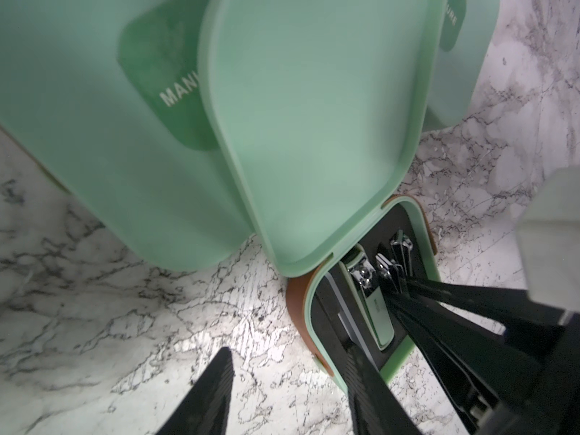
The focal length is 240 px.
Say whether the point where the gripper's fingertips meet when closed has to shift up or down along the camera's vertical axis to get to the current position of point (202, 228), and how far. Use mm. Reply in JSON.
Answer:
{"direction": "up", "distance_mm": 48}

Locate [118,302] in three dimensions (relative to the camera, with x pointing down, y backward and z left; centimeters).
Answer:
(3.3, -9.7, 7.0)

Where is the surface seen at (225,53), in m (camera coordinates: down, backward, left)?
(-0.034, -0.054, 0.014)

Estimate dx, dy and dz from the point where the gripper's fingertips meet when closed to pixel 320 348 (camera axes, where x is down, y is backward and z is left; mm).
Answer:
(14, -36, -19)

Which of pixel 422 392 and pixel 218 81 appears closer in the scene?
pixel 218 81

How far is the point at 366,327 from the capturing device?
0.156 metres

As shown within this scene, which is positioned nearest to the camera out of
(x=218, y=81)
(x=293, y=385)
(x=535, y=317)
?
(x=218, y=81)

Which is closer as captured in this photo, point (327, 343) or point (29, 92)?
point (29, 92)

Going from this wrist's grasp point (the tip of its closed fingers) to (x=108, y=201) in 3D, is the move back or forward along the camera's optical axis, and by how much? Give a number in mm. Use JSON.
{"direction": "back", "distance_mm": 24}

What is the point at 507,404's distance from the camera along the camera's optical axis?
95mm

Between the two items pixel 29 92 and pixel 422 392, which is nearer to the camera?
pixel 29 92

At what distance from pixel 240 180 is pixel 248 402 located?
0.124 metres

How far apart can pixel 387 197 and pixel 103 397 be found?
0.157m

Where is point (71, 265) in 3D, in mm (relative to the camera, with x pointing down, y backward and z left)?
(17, -88, 81)

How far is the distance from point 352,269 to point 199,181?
99 mm

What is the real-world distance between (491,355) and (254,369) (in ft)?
0.366

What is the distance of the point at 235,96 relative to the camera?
6.1cm

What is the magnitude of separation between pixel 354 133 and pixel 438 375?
0.130 m

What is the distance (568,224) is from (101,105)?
121mm

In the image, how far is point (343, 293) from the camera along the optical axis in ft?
0.465

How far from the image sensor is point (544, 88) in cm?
28.1

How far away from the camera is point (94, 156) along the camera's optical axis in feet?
0.222

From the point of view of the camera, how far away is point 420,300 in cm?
14.7

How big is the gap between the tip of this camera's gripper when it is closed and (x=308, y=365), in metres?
0.070

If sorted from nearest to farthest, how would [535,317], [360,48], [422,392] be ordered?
[360,48] < [535,317] < [422,392]

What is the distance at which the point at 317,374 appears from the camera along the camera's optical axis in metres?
0.157

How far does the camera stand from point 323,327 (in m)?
0.137
